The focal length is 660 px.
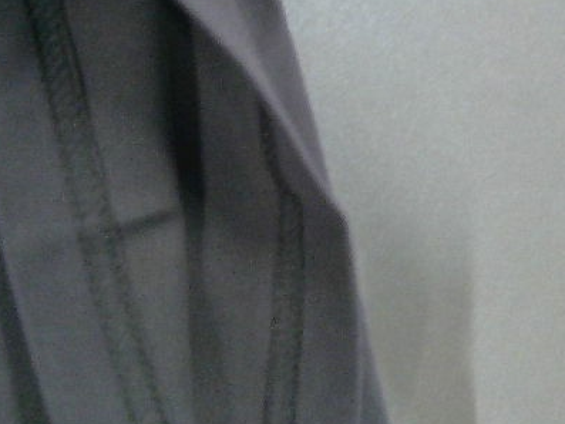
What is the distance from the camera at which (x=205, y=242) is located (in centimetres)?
14.5

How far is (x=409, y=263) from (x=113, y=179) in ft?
0.24

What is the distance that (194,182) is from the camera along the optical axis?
0.14 m

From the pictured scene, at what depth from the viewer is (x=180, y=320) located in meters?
0.14

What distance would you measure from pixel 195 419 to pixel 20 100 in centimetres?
7.7

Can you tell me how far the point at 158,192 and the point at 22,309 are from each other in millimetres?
37

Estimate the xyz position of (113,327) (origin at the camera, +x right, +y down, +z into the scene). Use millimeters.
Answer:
(-35, 24, 139)

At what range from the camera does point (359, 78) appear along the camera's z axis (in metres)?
0.16

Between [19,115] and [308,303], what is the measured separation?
73mm

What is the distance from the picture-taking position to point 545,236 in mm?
171

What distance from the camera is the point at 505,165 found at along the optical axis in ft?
0.55

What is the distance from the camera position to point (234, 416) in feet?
0.48

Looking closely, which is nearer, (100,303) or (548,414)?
(100,303)

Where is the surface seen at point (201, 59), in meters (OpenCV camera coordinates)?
(-0.018, -0.033, 0.142)

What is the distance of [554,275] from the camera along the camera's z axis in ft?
0.56

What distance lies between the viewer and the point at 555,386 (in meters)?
0.17

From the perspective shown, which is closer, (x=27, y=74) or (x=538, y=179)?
(x=27, y=74)

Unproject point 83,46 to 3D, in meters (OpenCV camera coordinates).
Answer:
(-0.042, -0.035, 0.137)

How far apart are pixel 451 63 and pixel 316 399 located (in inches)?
3.43

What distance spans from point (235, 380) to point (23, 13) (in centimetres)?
9.0
